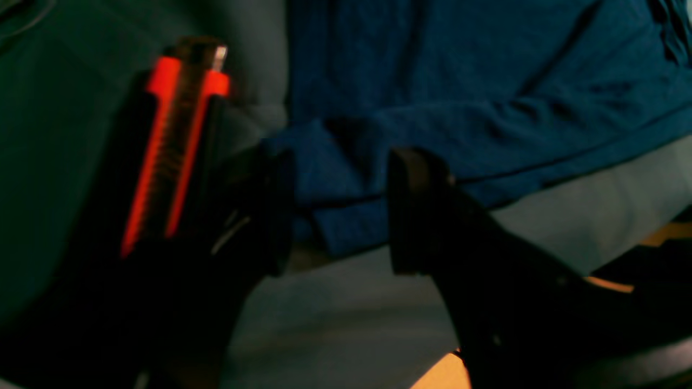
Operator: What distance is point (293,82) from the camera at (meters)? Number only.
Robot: 0.170
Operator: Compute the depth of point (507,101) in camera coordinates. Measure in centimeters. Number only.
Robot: 21.3
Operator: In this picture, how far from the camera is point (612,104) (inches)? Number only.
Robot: 9.9
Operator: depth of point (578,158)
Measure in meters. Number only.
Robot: 0.236
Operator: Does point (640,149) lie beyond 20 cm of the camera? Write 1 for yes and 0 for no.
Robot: 1
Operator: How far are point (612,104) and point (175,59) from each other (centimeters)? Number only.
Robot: 33.1
